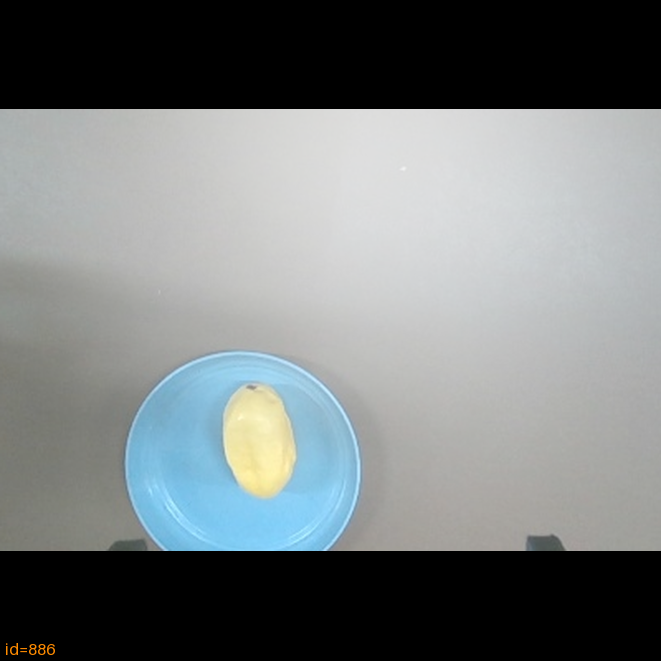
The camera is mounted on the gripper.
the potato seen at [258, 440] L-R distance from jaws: left by 79 millimeters
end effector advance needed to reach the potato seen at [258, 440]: 316 millimeters
